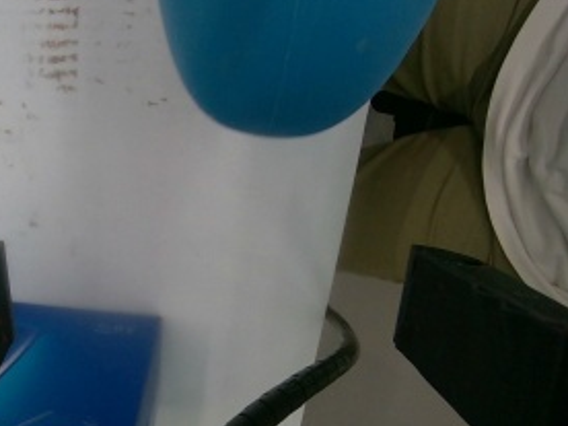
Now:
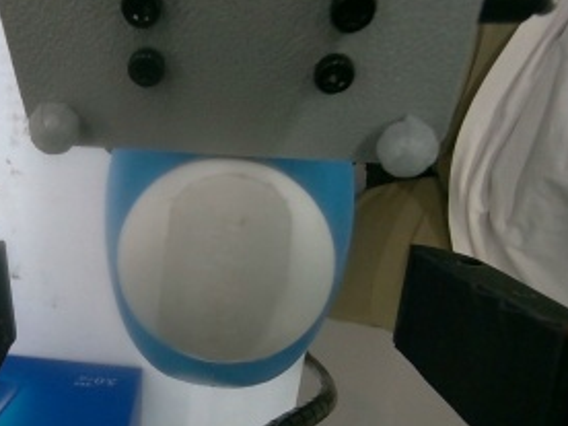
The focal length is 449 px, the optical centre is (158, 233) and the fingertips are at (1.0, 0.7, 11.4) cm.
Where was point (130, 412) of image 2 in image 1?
[148, 364]
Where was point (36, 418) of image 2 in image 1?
[55, 362]
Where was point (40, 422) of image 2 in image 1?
[59, 366]
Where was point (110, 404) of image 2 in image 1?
[127, 355]
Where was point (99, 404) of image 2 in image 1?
[117, 354]
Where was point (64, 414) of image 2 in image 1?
[83, 359]
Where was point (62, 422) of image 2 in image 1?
[81, 367]
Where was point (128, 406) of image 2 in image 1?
[146, 358]
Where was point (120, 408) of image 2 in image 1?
[137, 360]
